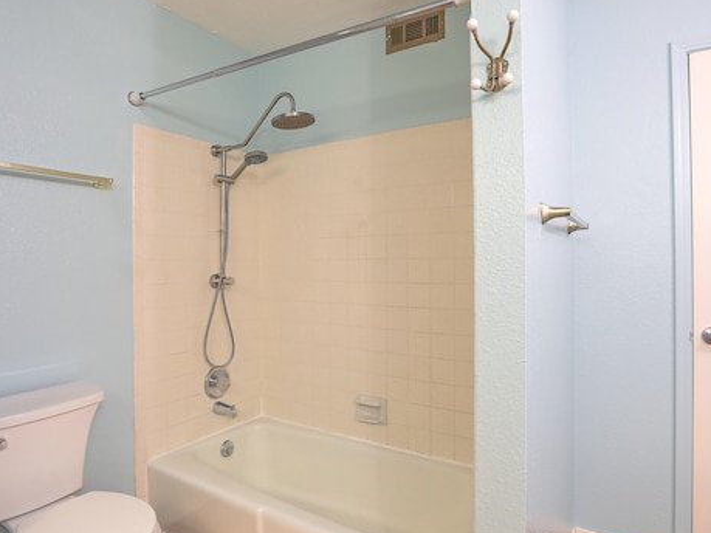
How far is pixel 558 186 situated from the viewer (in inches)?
59.0

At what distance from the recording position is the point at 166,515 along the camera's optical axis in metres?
1.82

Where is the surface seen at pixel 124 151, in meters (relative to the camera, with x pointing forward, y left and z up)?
(1.82, 0.97, 0.49)

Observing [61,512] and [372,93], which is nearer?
[61,512]

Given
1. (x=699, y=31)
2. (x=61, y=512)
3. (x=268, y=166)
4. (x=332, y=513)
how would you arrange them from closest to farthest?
(x=61, y=512) → (x=699, y=31) → (x=332, y=513) → (x=268, y=166)

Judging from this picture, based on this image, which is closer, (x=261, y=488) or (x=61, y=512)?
(x=61, y=512)

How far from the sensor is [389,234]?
209 cm

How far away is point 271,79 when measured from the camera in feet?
7.96

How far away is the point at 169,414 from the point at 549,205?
178 centimetres

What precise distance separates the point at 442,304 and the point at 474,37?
1190 mm

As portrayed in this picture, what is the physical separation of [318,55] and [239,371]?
1713 mm

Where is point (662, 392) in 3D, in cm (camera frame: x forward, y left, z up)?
(174, -118, -49)

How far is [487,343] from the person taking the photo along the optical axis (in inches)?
41.9

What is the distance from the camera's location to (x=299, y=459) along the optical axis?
2.24 meters

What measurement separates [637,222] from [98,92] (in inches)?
86.9

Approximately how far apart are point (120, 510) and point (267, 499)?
48 centimetres

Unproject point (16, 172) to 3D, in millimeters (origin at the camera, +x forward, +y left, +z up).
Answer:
(1485, 1172, 324)

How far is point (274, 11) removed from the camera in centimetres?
202

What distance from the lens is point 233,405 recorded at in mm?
2288

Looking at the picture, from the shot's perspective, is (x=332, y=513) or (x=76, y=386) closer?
(x=76, y=386)

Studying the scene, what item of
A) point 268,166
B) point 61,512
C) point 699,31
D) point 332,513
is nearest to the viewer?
point 61,512

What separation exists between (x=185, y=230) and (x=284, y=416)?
1.13m

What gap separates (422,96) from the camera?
200 centimetres
